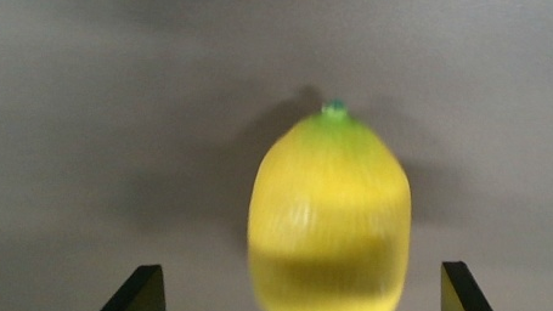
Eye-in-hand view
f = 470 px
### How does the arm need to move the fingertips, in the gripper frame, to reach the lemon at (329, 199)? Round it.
right 0.01 m; up 0.03 m; back 0.02 m

